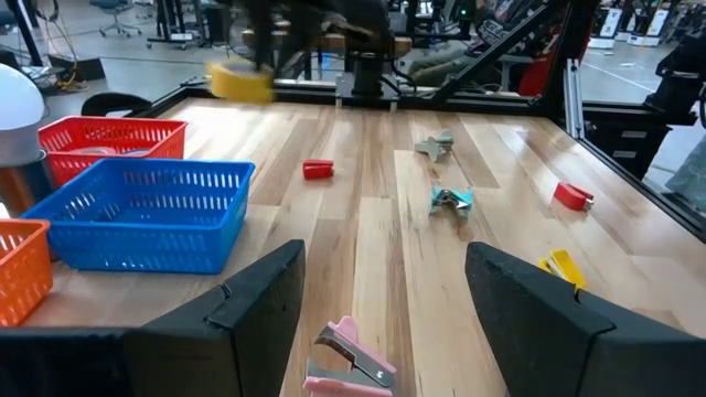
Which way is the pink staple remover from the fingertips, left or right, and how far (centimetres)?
0.2 to the left
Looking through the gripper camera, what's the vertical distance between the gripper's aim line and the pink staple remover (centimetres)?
12.4 down
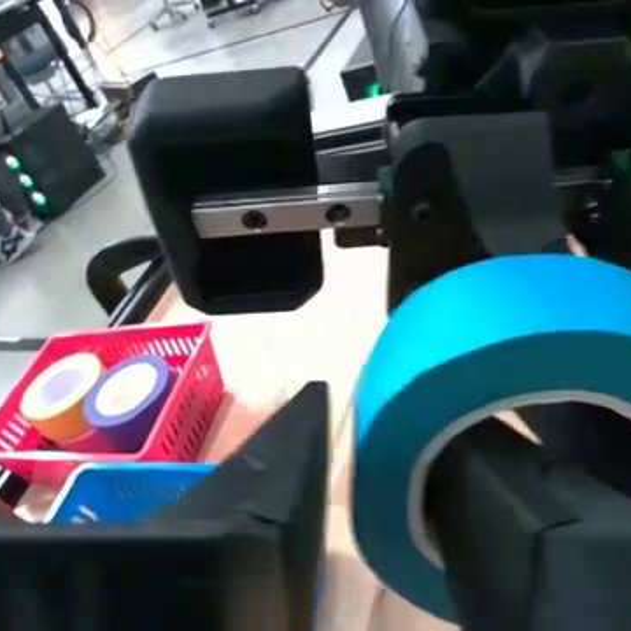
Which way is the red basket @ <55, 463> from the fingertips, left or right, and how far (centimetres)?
17.3 to the left
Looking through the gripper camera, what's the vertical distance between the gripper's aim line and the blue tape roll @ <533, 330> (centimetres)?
3.0 up
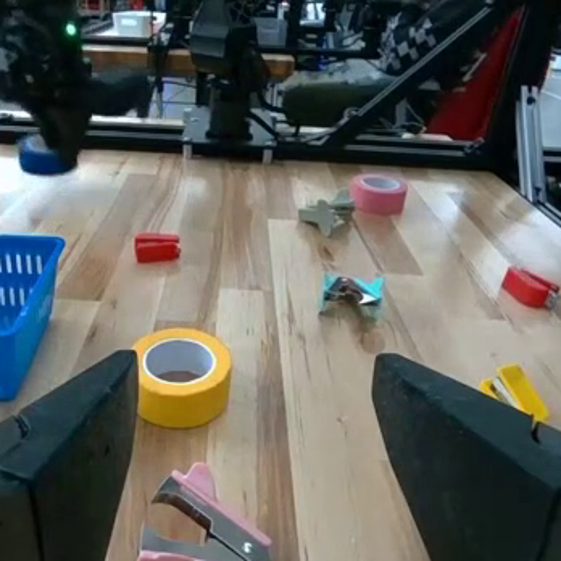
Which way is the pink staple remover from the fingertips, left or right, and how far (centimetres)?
0.2 to the left
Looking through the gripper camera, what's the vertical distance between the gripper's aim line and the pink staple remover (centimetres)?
12.3 down
